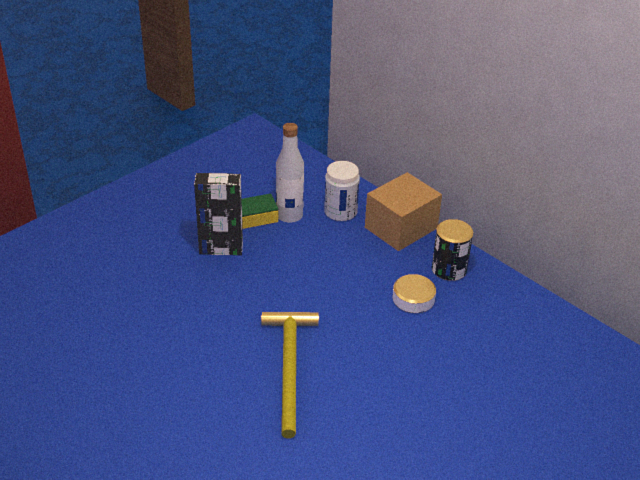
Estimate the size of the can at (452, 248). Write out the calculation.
Actual size ~ 12.6 cm
Edge pixels: (448, 280), (456, 220)
Size in pixels = sqrt((456 - 448)**2 + (280 - 220)**2) = 61 px
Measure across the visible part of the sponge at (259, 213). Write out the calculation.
Actual size ~ 6.6 cm
Edge pixels: (256, 196), (261, 224)
Size in pixels = sqrt((261 - 256)**2 + (224 - 196)**2) = 28 px
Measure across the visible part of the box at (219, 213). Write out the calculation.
Actual size ~ 9.2 cm
Edge pixels: (196, 214), (241, 213)
Size in pixels = sqrt((241 - 196)**2 + (214 - 213)**2) = 45 px
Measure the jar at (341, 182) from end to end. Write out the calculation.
Actual size ~ 13.0 cm
Edge pixels: (340, 220), (343, 161)
Size in pixels = sqrt((343 - 340)**2 + (220 - 161)**2) = 59 px
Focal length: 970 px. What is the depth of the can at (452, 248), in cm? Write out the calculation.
Depth = focal length * actual size / size in pixels = 970 * 12.6 / 61 = 200.4 cm
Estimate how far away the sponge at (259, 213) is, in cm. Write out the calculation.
Depth = focal length * actual size / size in pixels = 970 * 6.6 / 28 = 228.6 cm
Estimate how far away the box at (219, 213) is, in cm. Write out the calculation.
Depth = focal length * actual size / size in pixels = 970 * 9.2 / 45 = 198.3 cm
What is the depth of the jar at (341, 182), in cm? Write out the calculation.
Depth = focal length * actual size / size in pixels = 970 * 13.0 / 59 = 213.7 cm
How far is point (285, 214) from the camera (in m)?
2.12
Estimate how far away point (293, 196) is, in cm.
208.6
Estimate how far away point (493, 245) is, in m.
2.46
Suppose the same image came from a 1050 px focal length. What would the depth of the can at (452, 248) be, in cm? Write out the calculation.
Depth = focal length * actual size / size in pixels = 1050 * 12.6 / 61 = 216.9 cm
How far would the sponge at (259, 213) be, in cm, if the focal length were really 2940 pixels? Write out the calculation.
Depth = focal length * actual size / size in pixels = 2940 * 6.6 / 28 = 693.0 cm
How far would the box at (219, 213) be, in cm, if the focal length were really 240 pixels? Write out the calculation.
Depth = focal length * actual size / size in pixels = 240 * 9.2 / 45 = 49.1 cm
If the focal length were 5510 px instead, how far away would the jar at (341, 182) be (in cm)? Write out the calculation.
Depth = focal length * actual size / size in pixels = 5510 * 13.0 / 59 = 1214.1 cm
